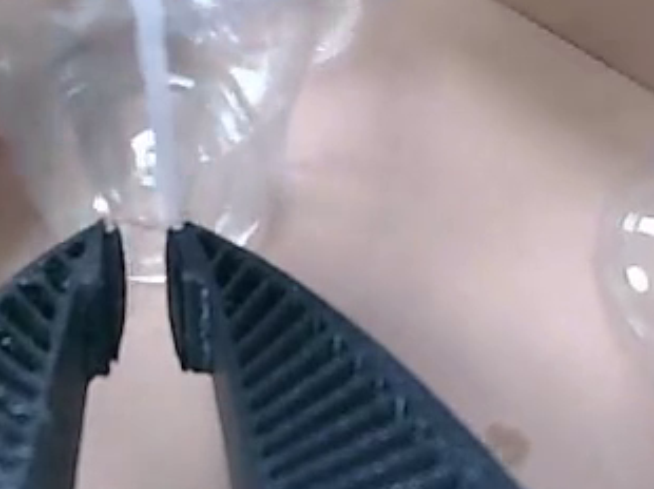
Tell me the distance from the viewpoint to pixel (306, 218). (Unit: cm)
17 centimetres.

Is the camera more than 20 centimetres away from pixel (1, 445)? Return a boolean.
False

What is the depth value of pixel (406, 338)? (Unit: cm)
17 centimetres.

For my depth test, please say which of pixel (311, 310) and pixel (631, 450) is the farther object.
Pixel (631, 450).

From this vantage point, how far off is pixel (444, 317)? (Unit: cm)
17 centimetres.

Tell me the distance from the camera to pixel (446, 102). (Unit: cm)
18 centimetres.

